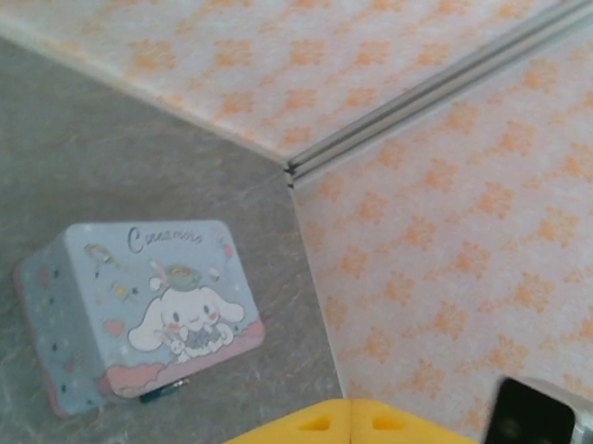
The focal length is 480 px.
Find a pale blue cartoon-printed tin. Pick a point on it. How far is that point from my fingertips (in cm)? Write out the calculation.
Where the fingertips would meet: pixel (350, 422), depth: about 9.4 cm
Pale blue cartoon-printed tin: pixel (143, 305), depth: about 36.0 cm
Forward = object depth - fingertip depth = 36.0 - 9.4 = 26.6 cm
Right of the fingertips: about -15.2 cm
Down from the fingertips: about 1.1 cm
Distance = sqrt(forward^2 + right^2 + down^2) = sqrt(26.6^2 + (-15.2)^2 + 1.1^2) = 30.7 cm
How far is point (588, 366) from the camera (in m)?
0.609
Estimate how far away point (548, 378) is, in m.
0.630
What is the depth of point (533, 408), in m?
0.198
